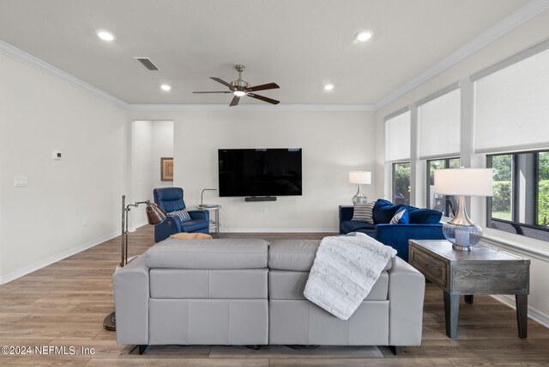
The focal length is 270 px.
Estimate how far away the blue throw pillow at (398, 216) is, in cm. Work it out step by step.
Opposite edges: (389, 222), (409, 222)
True size ≈ 24.3 cm
Size in the image = 409 - 389 = 20 px
Depth = focal length · true size / size in the image = 270 · 24.3 / 20 = 328.1 cm
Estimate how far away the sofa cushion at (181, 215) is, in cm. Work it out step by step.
Opposite edges: (167, 214), (186, 210)
True size ≈ 34.7 cm
Size in the image = √((186 - 167)² + (214 - 210)²) = 19 px
Depth = focal length · true size / size in the image = 270 · 34.7 / 19 = 493.1 cm
